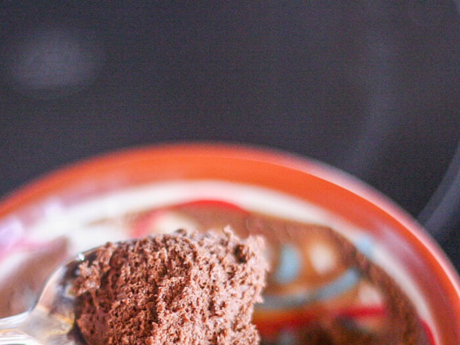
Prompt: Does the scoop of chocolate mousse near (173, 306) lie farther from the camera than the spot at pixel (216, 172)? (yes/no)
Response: No.

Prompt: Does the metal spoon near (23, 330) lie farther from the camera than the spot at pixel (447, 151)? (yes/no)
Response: No.

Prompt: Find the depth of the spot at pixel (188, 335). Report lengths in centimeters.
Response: 18.7

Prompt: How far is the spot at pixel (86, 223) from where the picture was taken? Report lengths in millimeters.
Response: 238

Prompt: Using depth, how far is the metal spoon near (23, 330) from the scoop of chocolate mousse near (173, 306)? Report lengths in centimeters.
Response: 3.7

